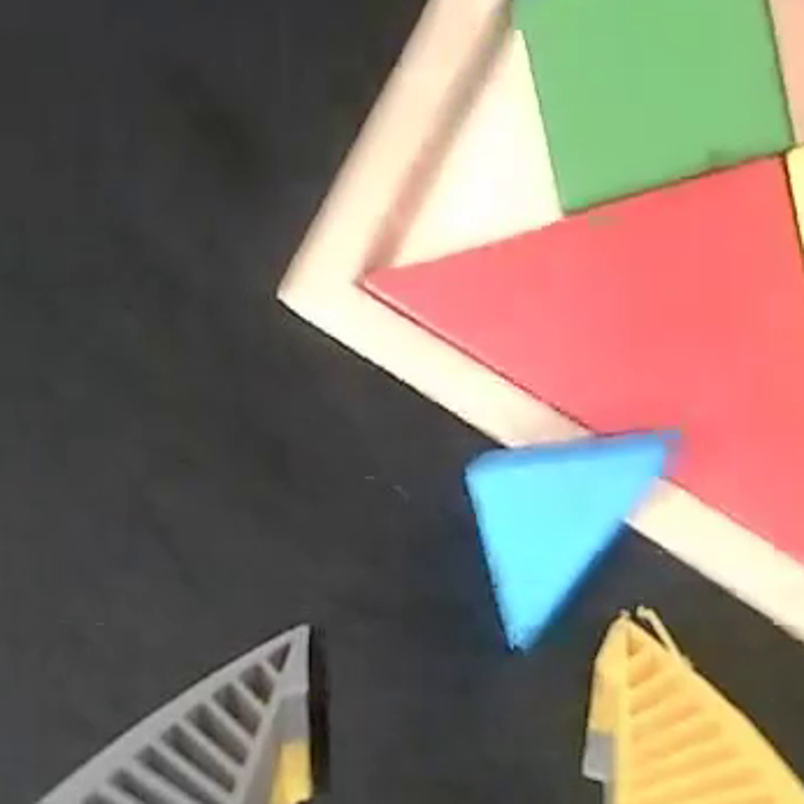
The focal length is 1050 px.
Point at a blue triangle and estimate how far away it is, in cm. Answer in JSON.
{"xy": [554, 503], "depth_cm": 16.2}
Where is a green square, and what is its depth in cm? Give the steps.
Location: (651, 49)
Endpoints: (539, 95), (771, 38)
Size in the image = √((771 − 539)² + (95 − 38)²) = 239 px
Actual size ≈ 3.5 cm
Depth = focal length × actual size ÷ size in the image = 1050 × 3.5 ÷ 239 = 15.4 cm
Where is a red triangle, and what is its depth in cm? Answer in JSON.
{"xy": [651, 310], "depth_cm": 16.9}
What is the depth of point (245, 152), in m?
0.190
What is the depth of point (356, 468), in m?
0.192
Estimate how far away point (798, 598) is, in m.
0.168
